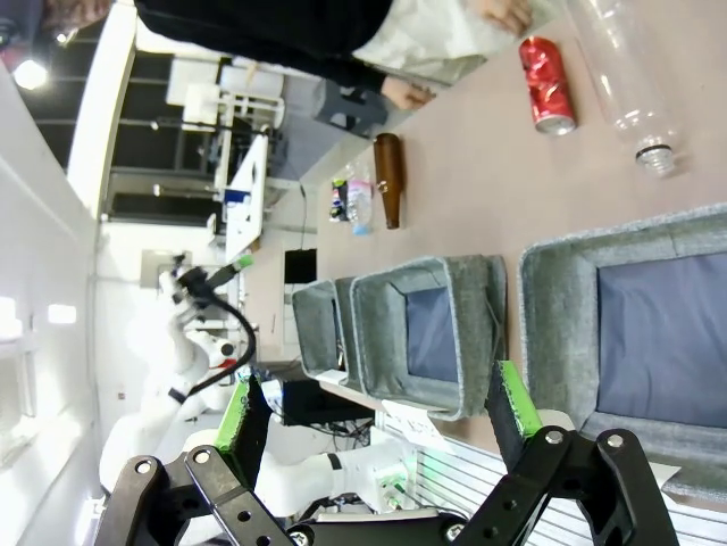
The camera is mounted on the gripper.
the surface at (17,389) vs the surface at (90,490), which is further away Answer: surface at (90,490)
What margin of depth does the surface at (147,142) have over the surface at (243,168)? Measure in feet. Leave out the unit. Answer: 10.3
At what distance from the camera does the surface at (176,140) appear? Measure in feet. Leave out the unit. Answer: 18.5
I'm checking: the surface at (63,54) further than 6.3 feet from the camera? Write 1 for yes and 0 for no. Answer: 1
